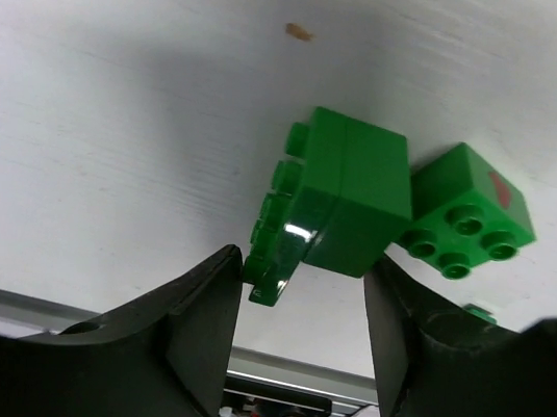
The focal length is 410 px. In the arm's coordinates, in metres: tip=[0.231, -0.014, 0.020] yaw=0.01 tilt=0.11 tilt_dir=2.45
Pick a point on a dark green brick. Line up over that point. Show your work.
Dark green brick: at (350, 200)
Going straight down, the gripper lands at: (305, 228)
Gap right in the image ~ 0.017 m
Gap up in the image ~ 0.052 m
Image right, in the arm's axes = (cos(yaw), sin(yaw)) = (cos(0.01), sin(0.01)) = (1.000, 0.010)
Image up, in the arm's axes = (-sin(yaw), cos(yaw)) = (-0.010, 1.000)
Move = gap right * image right + gap up * image up = 0.017 * (1.000, 0.010) + 0.052 * (-0.010, 1.000) = (0.016, 0.052) m
Goal = tip + move = (0.231, -0.014) + (0.016, 0.052) = (0.247, 0.038) m
Length of the move = sqrt(0.016**2 + 0.052**2) = 0.054 m
Already lined up (within 0.02 m)? 0.054 >= 0.02, so no
